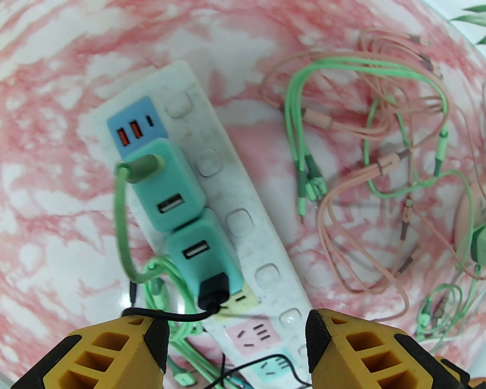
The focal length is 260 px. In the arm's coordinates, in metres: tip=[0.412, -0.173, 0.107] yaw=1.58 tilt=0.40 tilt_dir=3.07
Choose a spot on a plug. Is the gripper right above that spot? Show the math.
Plug: pixel (199, 249)
Going straight down, the gripper lands at: (221, 306)
Error right in the image: about -0.010 m
Error up in the image: about 0.019 m
Image right, in the arm's axes = (cos(yaw), sin(yaw)) = (cos(1.58), sin(1.58)) = (-0.009, 1.000)
Image up, in the arm's axes = (-sin(yaw), cos(yaw)) = (-1.000, -0.009)
Move = error right * image right + error up * image up = -0.010 * (-0.009, 1.000) + 0.019 * (-1.000, -0.009) = (-0.019, -0.010) m
Goal = tip + move = (0.412, -0.173) + (-0.019, -0.010) = (0.393, -0.183) m
Length of the move = sqrt((-0.019)^2 + (-0.010)^2) = 0.021 m
Lined up (within 0.02 m)? 0.021 >= 0.02, so no
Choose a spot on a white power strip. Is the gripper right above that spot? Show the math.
White power strip: pixel (272, 307)
Going straight down, the gripper lands at: (221, 306)
Error right in the image: about 0.038 m
Error up in the image: about -0.039 m
Image right, in the arm's axes = (cos(yaw), sin(yaw)) = (cos(1.58), sin(1.58)) = (-0.009, 1.000)
Image up, in the arm's axes = (-sin(yaw), cos(yaw)) = (-1.000, -0.009)
Move = error right * image right + error up * image up = 0.038 * (-0.009, 1.000) + (-0.039) * (-1.000, -0.009) = (0.039, 0.038) m
Goal = tip + move = (0.412, -0.173) + (0.039, 0.038) = (0.451, -0.135) m
Length of the move = sqrt(0.039^2 + 0.038^2) = 0.054 m
Lined up (within 0.02 m)? 0.054 >= 0.02, so no
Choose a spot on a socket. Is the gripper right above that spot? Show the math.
Socket: pixel (255, 335)
Going straight down, the gripper lands at: (221, 306)
Error right in the image: about 0.026 m
Error up in the image: about -0.065 m
Image right, in the arm's axes = (cos(yaw), sin(yaw)) = (cos(1.58), sin(1.58)) = (-0.009, 1.000)
Image up, in the arm's axes = (-sin(yaw), cos(yaw)) = (-1.000, -0.009)
Move = error right * image right + error up * image up = 0.026 * (-0.009, 1.000) + (-0.065) * (-1.000, -0.009) = (0.065, 0.027) m
Goal = tip + move = (0.412, -0.173) + (0.065, 0.027) = (0.477, -0.146) m
Length of the move = sqrt(0.065^2 + 0.027^2) = 0.070 m
Lined up (within 0.02 m)? 0.070 >= 0.02, so no
